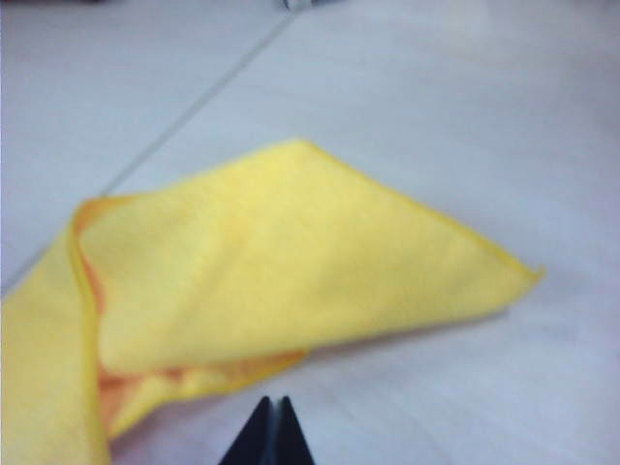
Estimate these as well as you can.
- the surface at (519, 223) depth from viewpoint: 26 centimetres
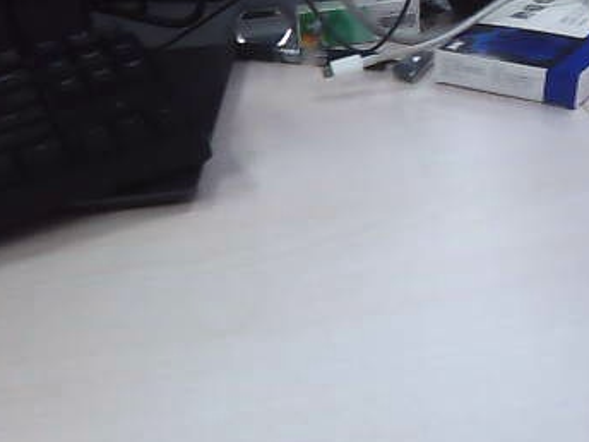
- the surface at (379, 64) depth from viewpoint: 55 centimetres
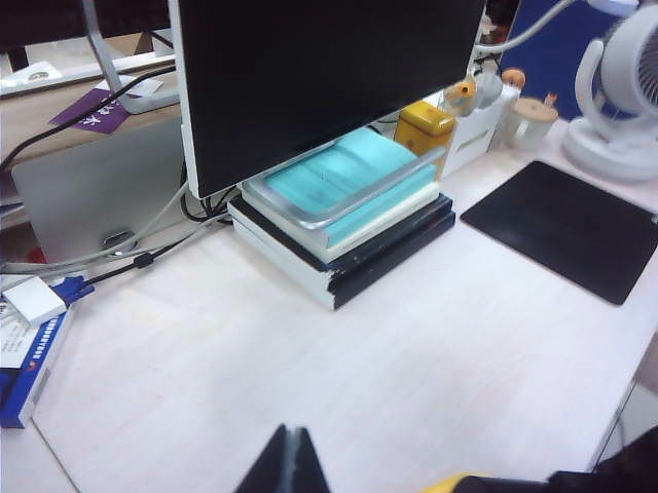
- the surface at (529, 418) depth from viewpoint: 52 centimetres
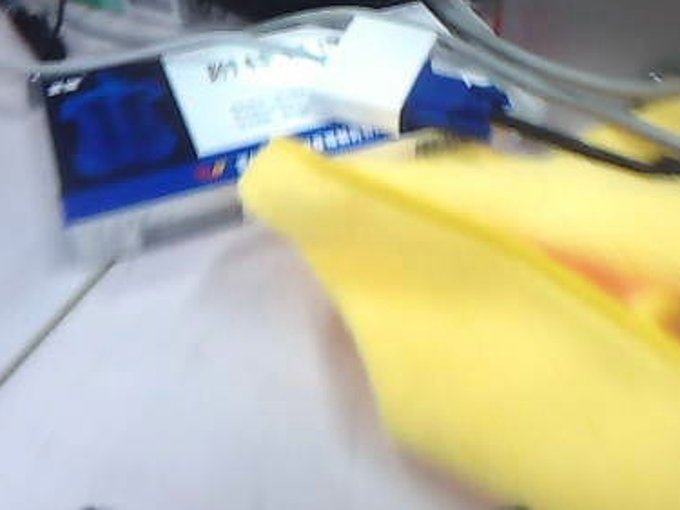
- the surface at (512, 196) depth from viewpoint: 25 centimetres
